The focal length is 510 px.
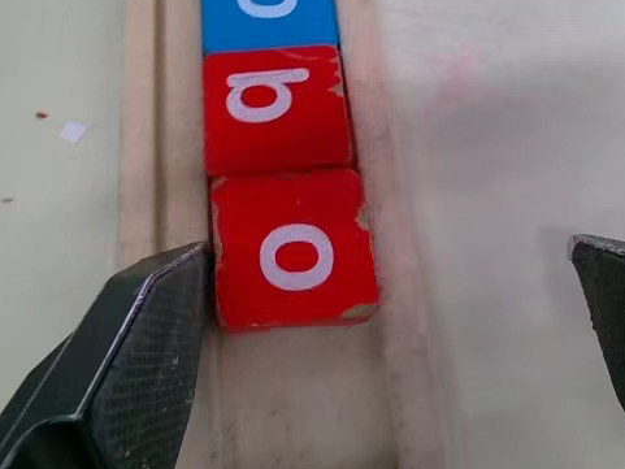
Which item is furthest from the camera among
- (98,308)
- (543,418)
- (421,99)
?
(421,99)

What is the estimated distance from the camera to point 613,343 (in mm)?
84

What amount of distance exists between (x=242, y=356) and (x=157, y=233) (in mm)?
32

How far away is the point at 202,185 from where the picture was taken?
113 millimetres

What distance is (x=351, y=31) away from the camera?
129mm

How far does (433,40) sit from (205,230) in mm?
76

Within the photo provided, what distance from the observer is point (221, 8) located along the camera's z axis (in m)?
0.124

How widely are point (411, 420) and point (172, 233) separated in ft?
0.202

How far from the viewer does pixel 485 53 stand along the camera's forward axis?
12.9 cm

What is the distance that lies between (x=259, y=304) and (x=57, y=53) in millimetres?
83

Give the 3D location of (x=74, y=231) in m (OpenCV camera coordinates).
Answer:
(-0.051, -0.001, 0.113)

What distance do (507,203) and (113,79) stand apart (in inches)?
3.86

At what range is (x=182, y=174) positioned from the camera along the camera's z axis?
0.114m

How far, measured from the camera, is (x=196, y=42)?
4.95 inches

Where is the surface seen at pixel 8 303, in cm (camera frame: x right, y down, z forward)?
(-6.2, 1.4, 10.9)

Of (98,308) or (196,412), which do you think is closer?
(98,308)

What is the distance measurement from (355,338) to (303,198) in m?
0.030

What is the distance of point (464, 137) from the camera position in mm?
120

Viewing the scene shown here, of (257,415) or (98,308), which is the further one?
(257,415)

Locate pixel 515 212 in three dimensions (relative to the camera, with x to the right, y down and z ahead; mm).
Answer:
(46, -5, 114)

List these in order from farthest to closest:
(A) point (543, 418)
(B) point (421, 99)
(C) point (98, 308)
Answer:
(B) point (421, 99), (A) point (543, 418), (C) point (98, 308)

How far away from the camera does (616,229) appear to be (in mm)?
114
